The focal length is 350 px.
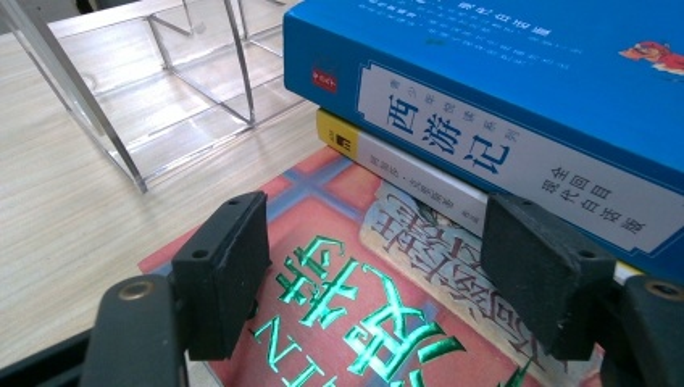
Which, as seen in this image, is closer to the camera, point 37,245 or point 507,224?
point 507,224

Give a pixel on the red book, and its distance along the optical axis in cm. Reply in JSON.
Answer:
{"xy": [339, 315], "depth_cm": 9.4}

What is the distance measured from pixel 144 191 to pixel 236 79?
0.14 m

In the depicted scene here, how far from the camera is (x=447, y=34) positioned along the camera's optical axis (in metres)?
0.11

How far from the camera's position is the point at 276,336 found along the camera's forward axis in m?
0.09

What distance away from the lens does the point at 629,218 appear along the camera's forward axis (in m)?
0.08

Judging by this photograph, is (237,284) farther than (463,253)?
No

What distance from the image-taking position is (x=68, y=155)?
0.21 m

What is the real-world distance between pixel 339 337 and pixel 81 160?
0.21 m

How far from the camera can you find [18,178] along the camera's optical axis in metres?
0.20

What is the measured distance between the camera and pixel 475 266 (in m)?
0.10

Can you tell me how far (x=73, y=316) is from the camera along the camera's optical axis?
14.7cm

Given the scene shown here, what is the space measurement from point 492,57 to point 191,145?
187 mm

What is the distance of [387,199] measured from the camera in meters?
0.12

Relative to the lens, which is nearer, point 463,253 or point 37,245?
point 463,253

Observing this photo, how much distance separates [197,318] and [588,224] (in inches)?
3.36

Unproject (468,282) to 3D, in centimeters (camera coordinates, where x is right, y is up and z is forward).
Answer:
(3.5, -2.5, 9.8)

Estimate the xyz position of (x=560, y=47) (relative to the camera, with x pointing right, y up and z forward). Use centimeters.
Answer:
(5.7, 3.8, 9.1)
